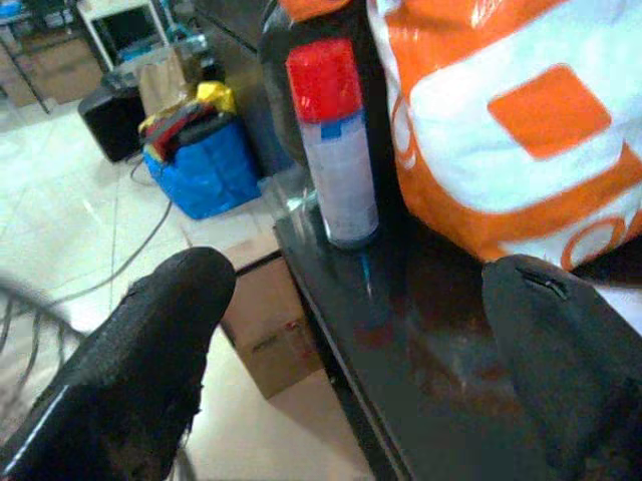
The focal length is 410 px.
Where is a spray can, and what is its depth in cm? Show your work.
Position in the image: (334, 140)
Endpoints: (316, 41), (356, 243)
Size in pixels = sqrt((356 - 316)**2 + (243 - 41)**2) = 206 px
Physical size ~ 19.5 cm
Distance from the camera = focal length * physical size / size in pixels = 410 * 19.5 / 206 = 38.8 cm
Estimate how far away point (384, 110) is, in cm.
37.6
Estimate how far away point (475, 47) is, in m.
0.248
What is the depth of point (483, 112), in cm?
26.5
